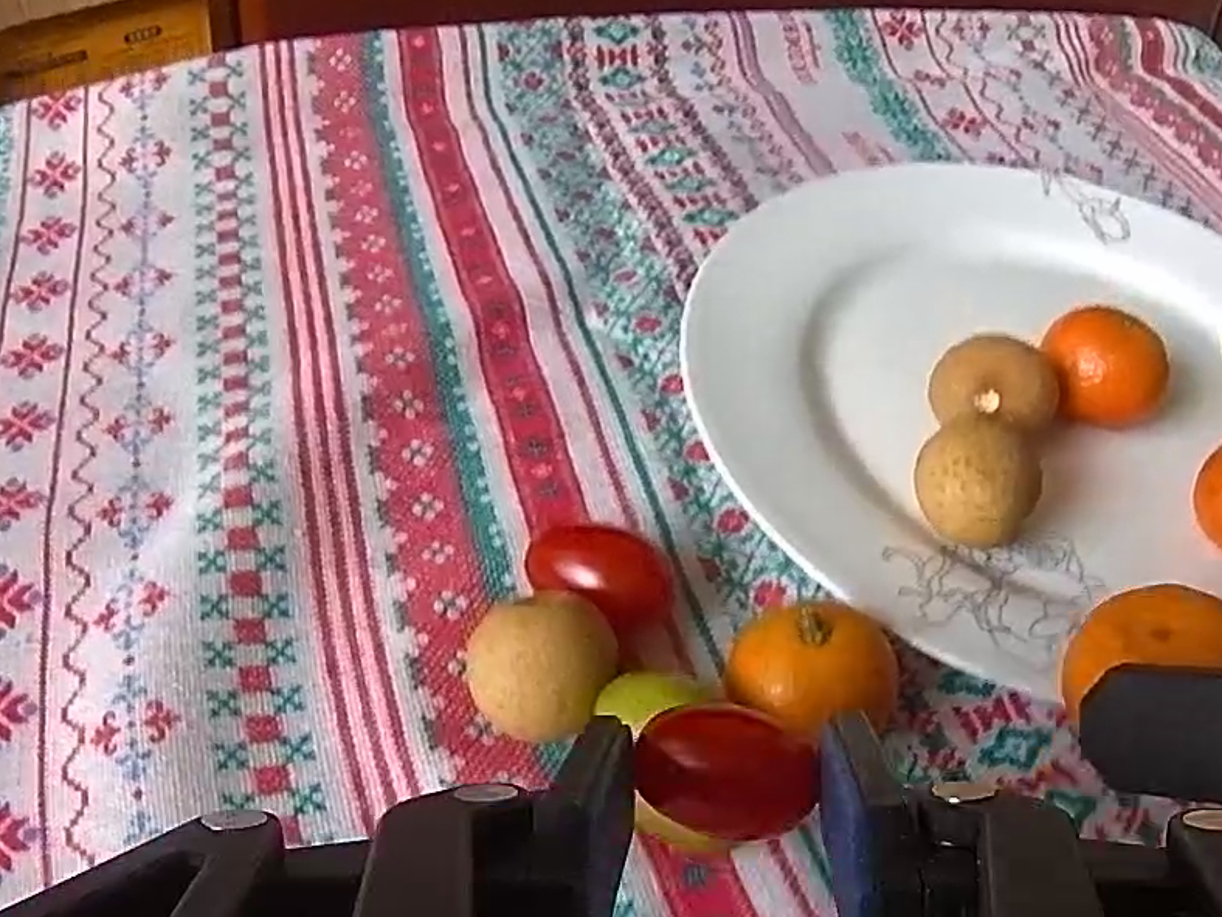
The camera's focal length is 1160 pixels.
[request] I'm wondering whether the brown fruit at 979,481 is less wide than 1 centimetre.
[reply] no
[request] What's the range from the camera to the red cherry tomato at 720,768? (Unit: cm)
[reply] 14.2 centimetres
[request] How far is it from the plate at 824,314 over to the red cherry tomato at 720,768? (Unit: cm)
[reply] 17.7 centimetres
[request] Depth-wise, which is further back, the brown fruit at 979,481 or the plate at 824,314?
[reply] the plate
